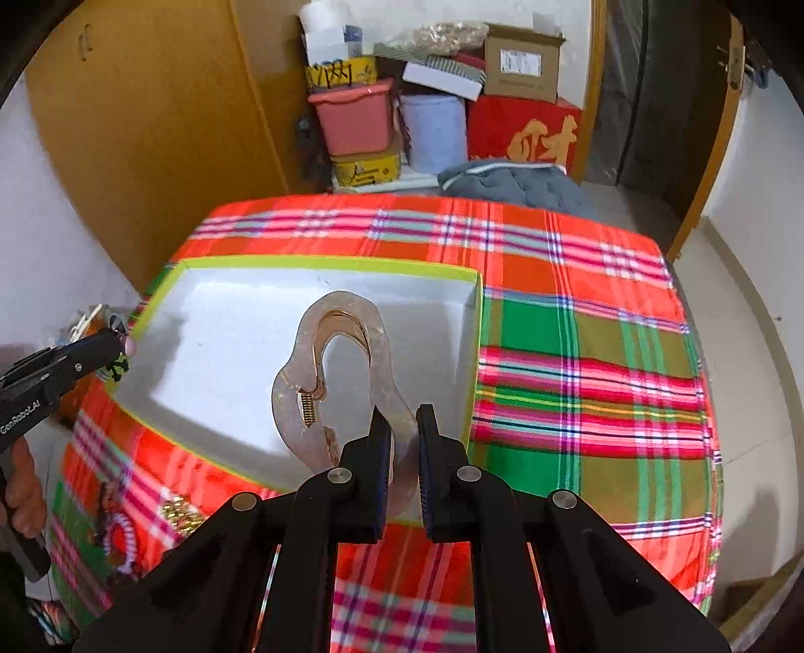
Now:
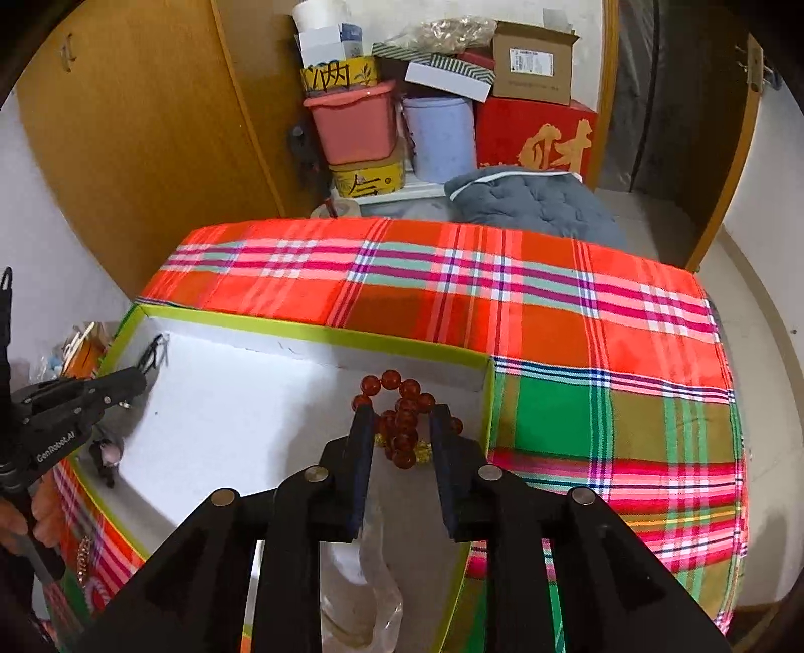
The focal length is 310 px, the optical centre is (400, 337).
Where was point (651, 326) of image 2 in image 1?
[609, 272]
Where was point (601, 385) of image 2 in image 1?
[566, 307]
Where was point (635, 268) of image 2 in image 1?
[596, 232]
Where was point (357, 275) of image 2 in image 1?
[375, 234]
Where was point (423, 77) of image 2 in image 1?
[420, 76]
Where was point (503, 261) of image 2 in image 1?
[488, 224]
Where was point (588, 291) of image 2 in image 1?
[555, 245]
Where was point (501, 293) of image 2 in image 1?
[487, 246]
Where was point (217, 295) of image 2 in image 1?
[255, 250]
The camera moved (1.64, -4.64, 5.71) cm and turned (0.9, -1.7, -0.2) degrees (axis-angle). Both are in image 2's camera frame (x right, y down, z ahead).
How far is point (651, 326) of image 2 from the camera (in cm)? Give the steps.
Match in image 1: (609, 272)
Lens distortion: too large to triangulate
Estimated depth ≈ 16.4 cm
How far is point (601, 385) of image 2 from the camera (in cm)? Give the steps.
Match in image 1: (566, 307)
Lens distortion: too large to triangulate
Estimated depth ≈ 15.0 cm
